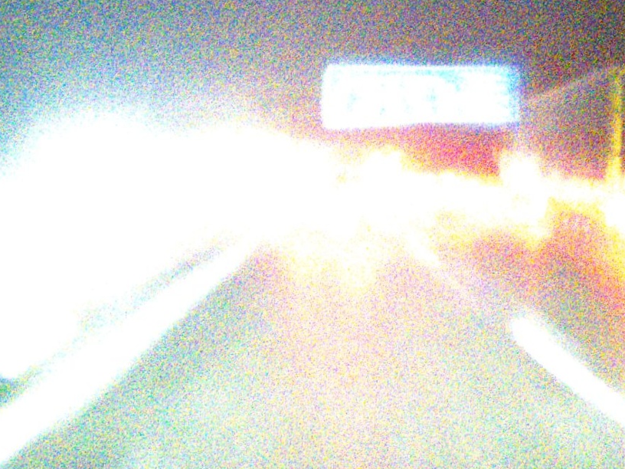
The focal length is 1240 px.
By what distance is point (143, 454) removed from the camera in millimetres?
6942

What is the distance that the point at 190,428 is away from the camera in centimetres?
773

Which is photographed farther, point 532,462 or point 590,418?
point 590,418

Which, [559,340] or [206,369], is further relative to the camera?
[559,340]

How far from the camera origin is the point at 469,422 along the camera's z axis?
797cm

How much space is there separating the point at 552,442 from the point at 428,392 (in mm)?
1643

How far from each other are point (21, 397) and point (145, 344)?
12.0ft

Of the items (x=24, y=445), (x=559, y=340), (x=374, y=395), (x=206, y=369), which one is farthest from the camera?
(x=559, y=340)

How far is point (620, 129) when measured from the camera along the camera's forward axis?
25.6 m

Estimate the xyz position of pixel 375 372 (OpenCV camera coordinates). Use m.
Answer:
(0.50, 1.02, 9.68)

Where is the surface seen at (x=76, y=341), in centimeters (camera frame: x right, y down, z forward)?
(-213, 92, 1134)

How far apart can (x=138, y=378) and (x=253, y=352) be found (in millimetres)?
1916

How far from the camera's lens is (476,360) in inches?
413

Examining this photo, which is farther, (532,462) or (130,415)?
(130,415)

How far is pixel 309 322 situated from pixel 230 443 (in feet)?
20.2

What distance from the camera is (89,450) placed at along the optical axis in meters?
7.10

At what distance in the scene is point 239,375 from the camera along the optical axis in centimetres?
951

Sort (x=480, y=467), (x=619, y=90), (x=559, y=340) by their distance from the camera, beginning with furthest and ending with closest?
(x=619, y=90) → (x=559, y=340) → (x=480, y=467)

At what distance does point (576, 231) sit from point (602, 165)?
1.44 meters

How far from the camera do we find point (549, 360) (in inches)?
421

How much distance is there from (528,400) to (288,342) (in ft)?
11.4

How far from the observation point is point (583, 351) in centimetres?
1102

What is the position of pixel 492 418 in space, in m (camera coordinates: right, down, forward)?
(1.15, 1.12, 7.91)
